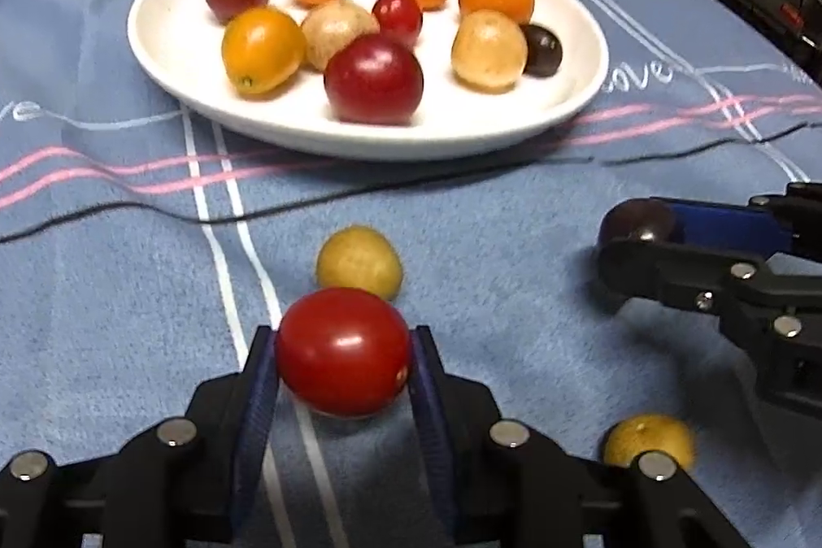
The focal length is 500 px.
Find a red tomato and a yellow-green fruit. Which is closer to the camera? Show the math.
Red tomato: pixel (342, 342), depth ≈ 11.0 cm
Yellow-green fruit: pixel (356, 258), depth ≈ 15.0 cm
Depths: 11.0 < 15.0
Closer: red tomato
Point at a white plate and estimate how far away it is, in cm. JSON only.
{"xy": [176, 38], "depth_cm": 24.8}
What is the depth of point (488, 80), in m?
0.224
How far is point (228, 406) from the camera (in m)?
0.087
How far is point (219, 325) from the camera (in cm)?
15.2
